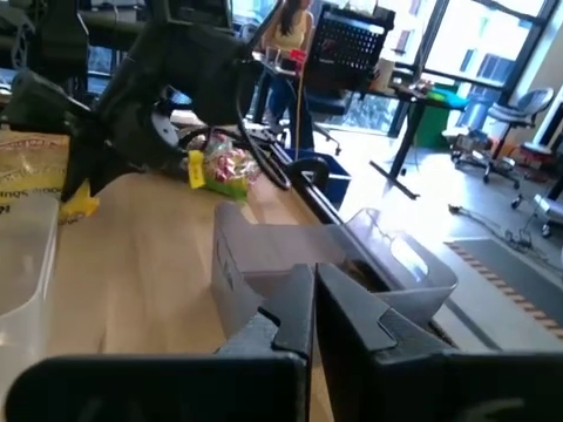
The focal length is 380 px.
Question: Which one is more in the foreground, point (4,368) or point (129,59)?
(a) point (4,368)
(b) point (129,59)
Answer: a

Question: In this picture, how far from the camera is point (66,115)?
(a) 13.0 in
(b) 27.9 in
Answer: a

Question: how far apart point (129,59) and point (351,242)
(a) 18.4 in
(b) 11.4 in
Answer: b

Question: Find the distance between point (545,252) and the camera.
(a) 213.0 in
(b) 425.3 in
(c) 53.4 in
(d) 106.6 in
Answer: d

